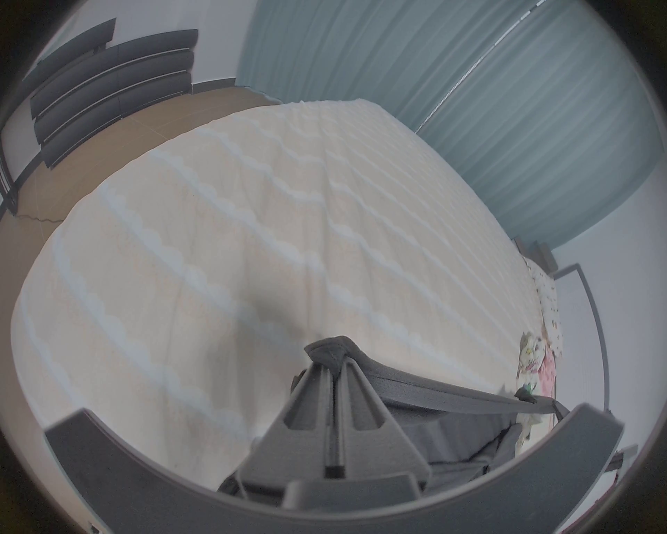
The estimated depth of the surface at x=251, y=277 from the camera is 0.150 m.
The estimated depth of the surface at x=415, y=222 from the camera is 0.315 m.
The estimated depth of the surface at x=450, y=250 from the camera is 0.335 m.
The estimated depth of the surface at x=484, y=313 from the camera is 0.311 m.
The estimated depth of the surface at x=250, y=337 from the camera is 0.130 m.
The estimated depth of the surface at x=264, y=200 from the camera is 0.188 m.
